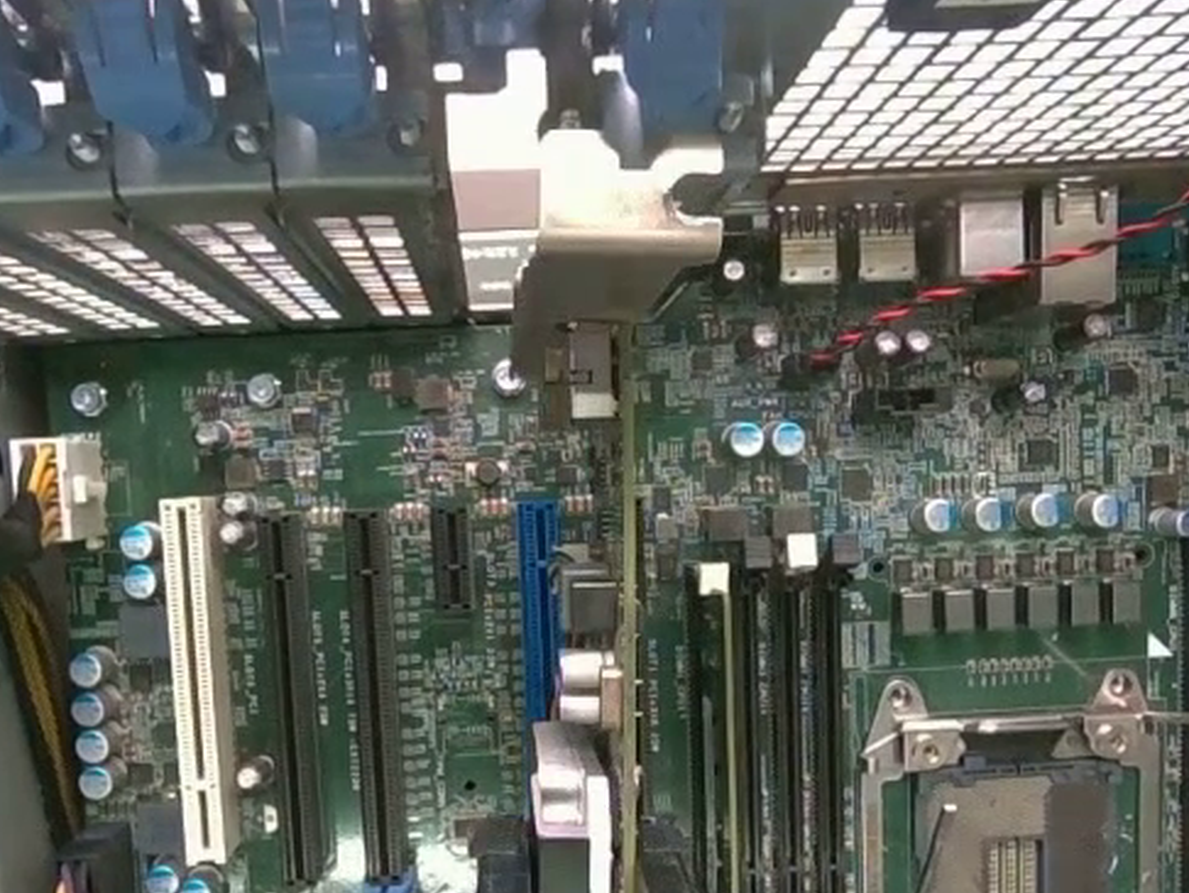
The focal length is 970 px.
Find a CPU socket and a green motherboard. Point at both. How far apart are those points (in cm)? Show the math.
CPU socket: pixel (1004, 862), depth: about 24.0 cm
Green motherboard: pixel (407, 417), depth: about 23.1 cm
Offset across the image: about 18.5 cm
Depth offset = 24.0 - 23.1 = 0.9 cm
Distance = sqrt(offset across the image^2 + depth offset^2) = sqrt(18.5^2 + 0.9^2) = 18.5 cm
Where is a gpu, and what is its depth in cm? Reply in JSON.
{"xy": [573, 833], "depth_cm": 13.1}
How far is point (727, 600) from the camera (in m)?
0.207
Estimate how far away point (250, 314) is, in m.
0.205
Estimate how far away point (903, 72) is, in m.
0.146
